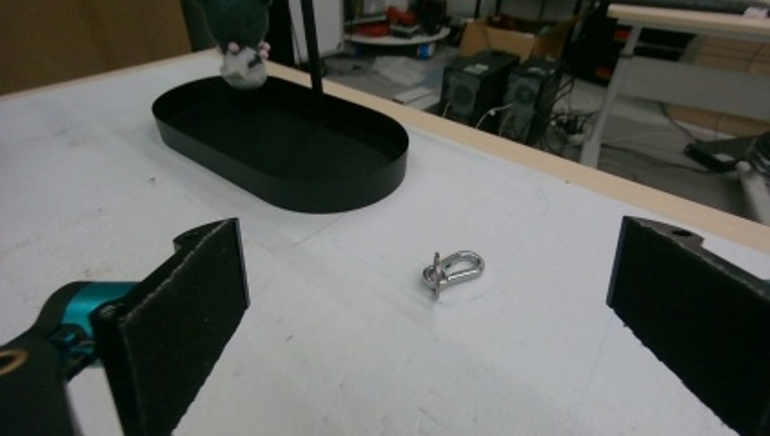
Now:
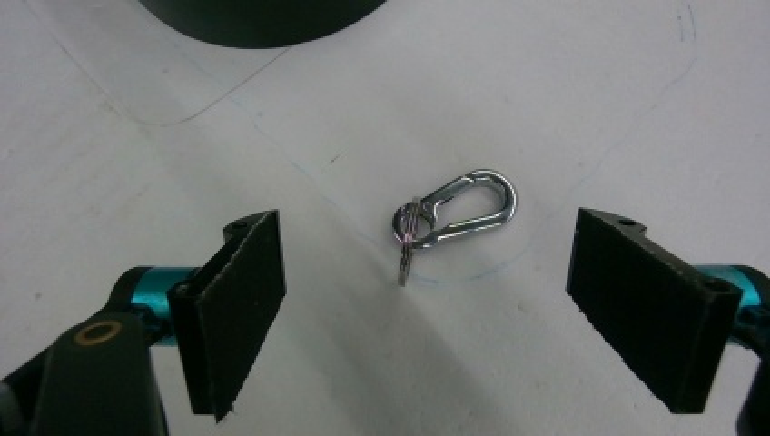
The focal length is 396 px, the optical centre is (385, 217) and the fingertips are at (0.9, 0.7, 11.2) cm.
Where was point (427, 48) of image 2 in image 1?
[418, 208]
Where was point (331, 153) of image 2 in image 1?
[380, 253]
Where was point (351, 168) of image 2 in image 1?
[393, 258]
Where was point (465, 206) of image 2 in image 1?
[458, 267]
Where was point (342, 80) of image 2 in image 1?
[377, 224]
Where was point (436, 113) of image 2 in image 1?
[432, 232]
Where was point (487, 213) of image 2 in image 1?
[471, 268]
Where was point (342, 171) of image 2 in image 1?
[388, 261]
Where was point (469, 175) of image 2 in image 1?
[457, 253]
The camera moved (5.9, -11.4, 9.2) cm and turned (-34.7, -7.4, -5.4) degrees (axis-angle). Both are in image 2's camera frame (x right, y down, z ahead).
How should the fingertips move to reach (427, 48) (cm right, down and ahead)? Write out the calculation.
In image 1: (418, 208)
Lens distortion: small
With the camera's turn undone = (418, 208) rotated by (34.7, 7.4, 5.4) degrees = (501, -67)
Disparity in y = -67 − 48 = -115 px
Pixels from centre = -67 − 217 = -284 px
Depth = (focal length × move down − pixels from centre × move ahead) / disparity = (396 × (-11.4) − (-284) × 9.2) / (-115) = (-4514.4 − (-2612.8)) / (-115) = -1901.6 / (-115) = 16.5 cm
Right of the camera = (x − centre x) × depth / focal length = (427 − 385) × 16.5 / 396 = 1.8 cm
Down from the camera = (y − centre y) × depth / focal length = (48 − 217) × 16.5 / 396 = -7.0 cm
From the fingertips = (right, down, depth) − fingertips = (1.8, -7.0, 16.5) − (0.9, 0.7, 11.2) = (0.9, -7.7, 5.3) cm
Is that point where the fingertips would close? no
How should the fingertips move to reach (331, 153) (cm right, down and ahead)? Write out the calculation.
In image 1: (380, 253)
Lens distortion: small
With the camera's turn undone = (380, 253) rotated by (34.7, 7.4, 5.4) degrees = (445, -6)
Disparity in y = -6 − 153 = -159 px
Pixels from centre = -6 − 217 = -223 px
Depth = (focal length × move down − pixels from centre × move ahead) / disparity = (396 × (-11.4) − (-223) × 9.2) / (-159) = (-4514.4 − (-2051.6)) / (-159) = -2462.8 / (-159) = 15.5 cm
Right of the camera = (x − centre x) × depth / focal length = (331 − 385) × 15.5 / 396 = -2.1 cm
Down from the camera = (y − centre y) × depth / focal length = (153 − 217) × 15.5 / 396 = -2.5 cm
From the fingertips = (right, down, depth) − fingertips = (-2.1, -2.5, 15.5) − (0.9, 0.7, 11.2) = (-3.0, -3.2, 4.3) cm
Is that point where the fingertips would close? no
